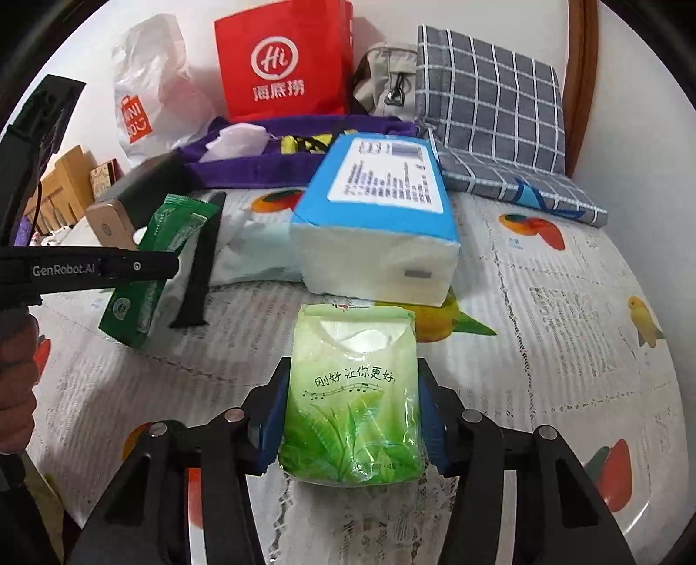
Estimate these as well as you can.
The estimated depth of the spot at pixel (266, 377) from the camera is 0.13 m.
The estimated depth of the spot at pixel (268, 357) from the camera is 0.14 m.
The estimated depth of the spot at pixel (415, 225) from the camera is 0.13 m.
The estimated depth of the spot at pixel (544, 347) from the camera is 0.14 m.
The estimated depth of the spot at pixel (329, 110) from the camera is 0.38 m.
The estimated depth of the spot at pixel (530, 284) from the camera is 0.18 m.
